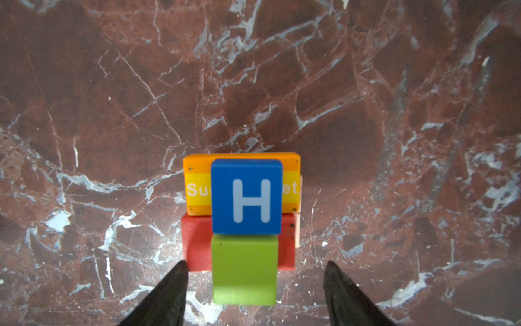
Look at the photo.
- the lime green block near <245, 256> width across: 2.9 centimetres
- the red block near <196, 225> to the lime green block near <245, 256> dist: 3.1 centimetres
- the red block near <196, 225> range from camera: 9.5 centimetres
